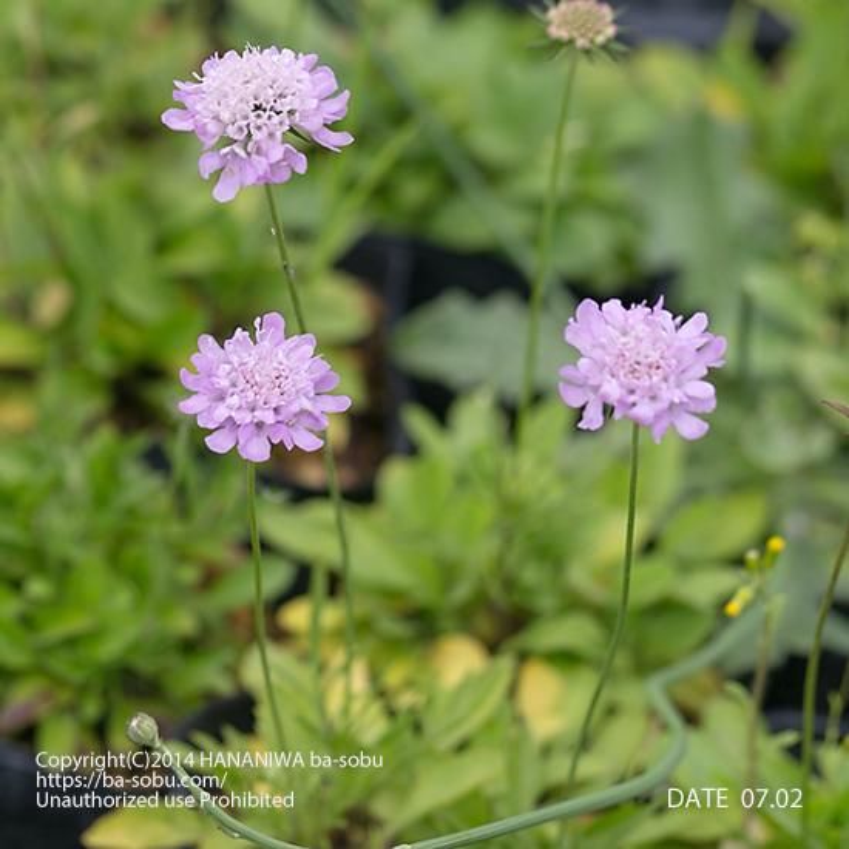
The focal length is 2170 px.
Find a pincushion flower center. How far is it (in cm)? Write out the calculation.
Position in the image: (255, 94)
Edge pixels: (199, 102), (309, 87)
Size in the image = √((309 - 199)² + (102 - 87)²) = 111 px
Physical size ≈ 2.3 cm
Depth = focal length × physical size / size in the image = 2170 × 2.3 / 111 = 45.0 cm
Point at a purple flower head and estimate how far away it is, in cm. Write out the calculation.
Position in the image: (258, 115)
Edge pixels: (165, 125), (349, 93)
Size in the image = √((349 - 165)² + (125 - 93)²) = 187 px
Physical size ≈ 3.9 cm
Depth = focal length × physical size / size in the image = 2170 × 3.9 / 187 = 45.3 cm
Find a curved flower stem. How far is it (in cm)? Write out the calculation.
Position in the image: (335, 500)
Edge pixels: (266, 186), (349, 713)
Size in the image = √((349 - 266)² + (713 - 186)²) = 533 px
Physical size ≈ 12.7 cm
Depth = focal length × physical size / size in the image = 2170 × 12.7 / 533 = 51.7 cm
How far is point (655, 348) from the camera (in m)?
0.440
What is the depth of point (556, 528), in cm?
67.1
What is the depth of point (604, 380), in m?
0.435
